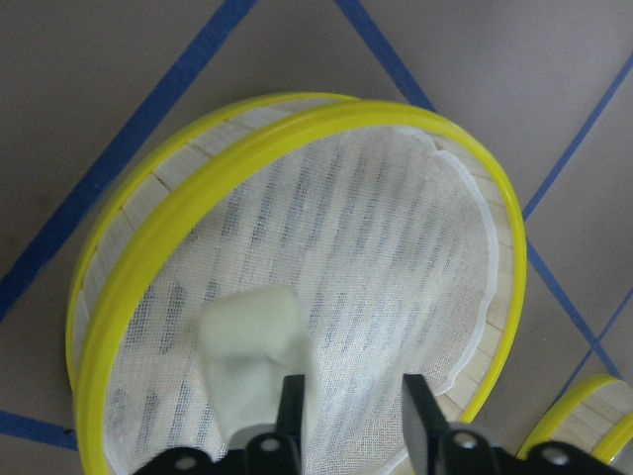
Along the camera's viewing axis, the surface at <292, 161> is 189 mm out.
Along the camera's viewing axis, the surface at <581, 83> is 318 mm out.
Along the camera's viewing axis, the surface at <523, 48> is 278 mm out.
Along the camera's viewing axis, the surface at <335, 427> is 260 mm out.
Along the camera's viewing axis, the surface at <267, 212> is 193 mm out.
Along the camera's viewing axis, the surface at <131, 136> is 182 mm out.
